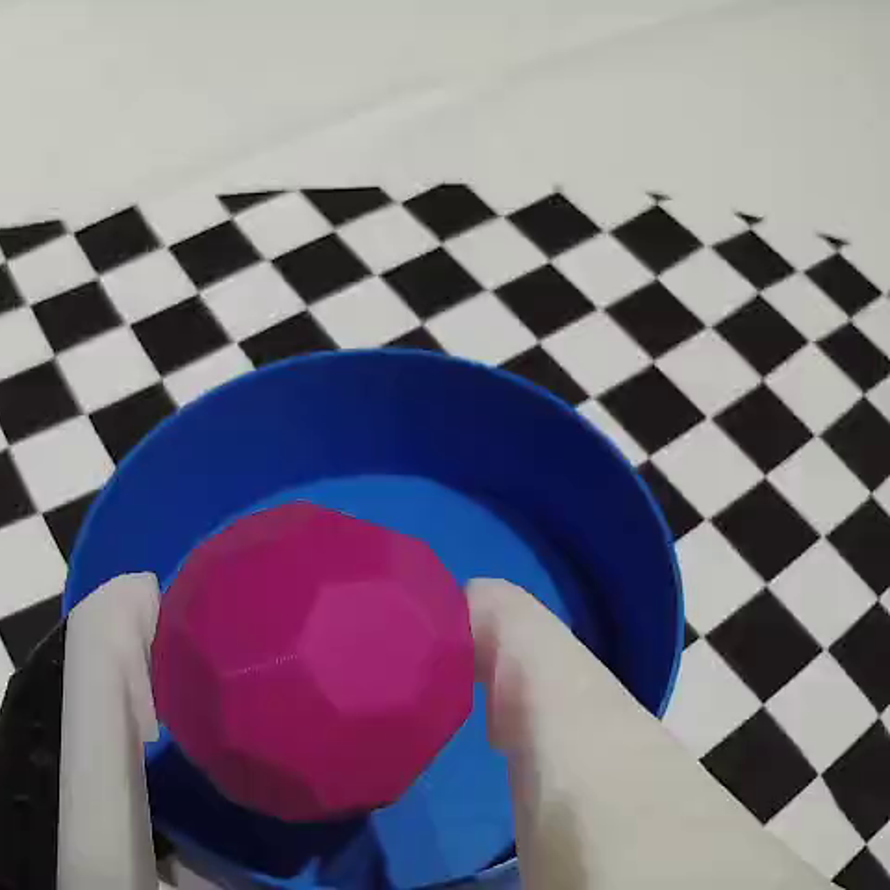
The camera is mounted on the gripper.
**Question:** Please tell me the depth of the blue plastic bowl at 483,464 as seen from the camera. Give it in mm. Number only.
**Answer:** 205

